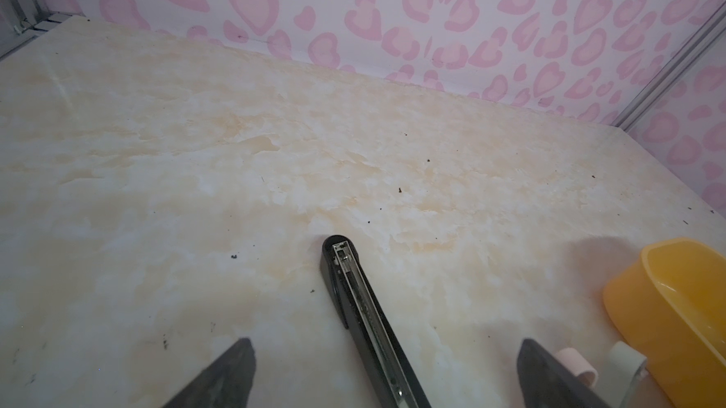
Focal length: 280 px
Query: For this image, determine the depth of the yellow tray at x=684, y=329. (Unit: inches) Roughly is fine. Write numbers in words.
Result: nine inches
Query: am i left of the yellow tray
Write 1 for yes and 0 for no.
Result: 1
